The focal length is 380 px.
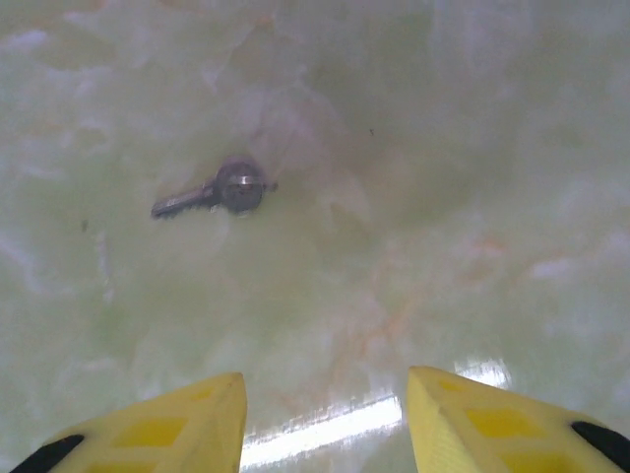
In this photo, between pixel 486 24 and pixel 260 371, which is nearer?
pixel 486 24

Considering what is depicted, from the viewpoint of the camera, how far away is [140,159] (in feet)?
0.457

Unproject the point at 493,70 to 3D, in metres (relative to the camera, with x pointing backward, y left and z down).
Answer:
(-0.124, -0.058, -0.054)

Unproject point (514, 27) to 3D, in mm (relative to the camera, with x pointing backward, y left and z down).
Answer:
(-121, -63, -67)

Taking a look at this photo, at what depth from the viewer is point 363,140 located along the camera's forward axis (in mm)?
132

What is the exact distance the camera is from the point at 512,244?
134mm

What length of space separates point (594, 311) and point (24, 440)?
0.238 metres

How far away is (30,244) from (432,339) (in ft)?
0.525

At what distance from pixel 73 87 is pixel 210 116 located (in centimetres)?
5.2

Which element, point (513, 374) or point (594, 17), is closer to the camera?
point (594, 17)

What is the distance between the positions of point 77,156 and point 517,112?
157 mm

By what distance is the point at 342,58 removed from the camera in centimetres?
12.7

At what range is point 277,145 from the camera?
134 mm

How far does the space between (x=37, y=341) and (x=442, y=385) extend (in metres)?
0.162

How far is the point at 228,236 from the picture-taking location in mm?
142

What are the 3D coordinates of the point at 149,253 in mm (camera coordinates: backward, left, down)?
(-146, 64, 6)

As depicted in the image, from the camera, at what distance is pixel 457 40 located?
0.124 metres

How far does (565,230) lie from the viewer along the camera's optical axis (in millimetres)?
131

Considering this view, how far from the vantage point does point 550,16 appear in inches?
4.73

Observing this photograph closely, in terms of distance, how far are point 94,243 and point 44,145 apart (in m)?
0.040
